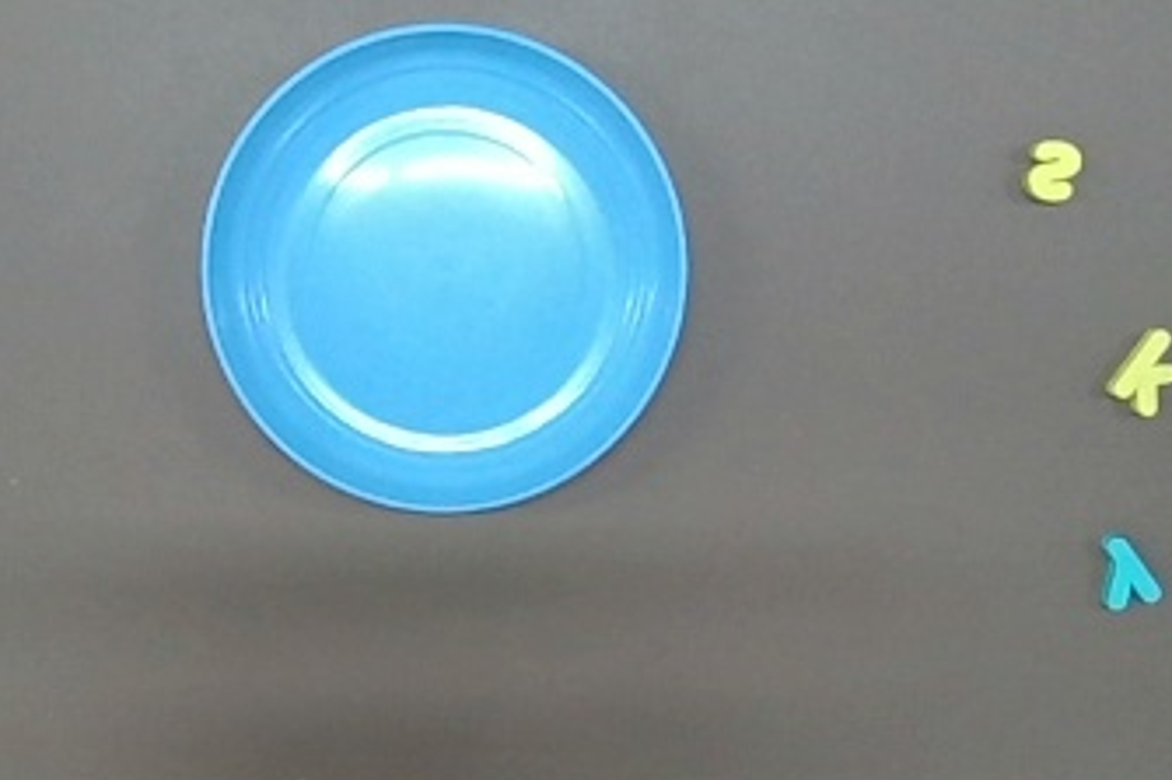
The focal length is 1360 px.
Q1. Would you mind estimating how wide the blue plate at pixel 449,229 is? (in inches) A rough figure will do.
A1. Approximately 8 in.

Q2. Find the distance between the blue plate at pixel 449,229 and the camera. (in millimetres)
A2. Approximately 565 mm.

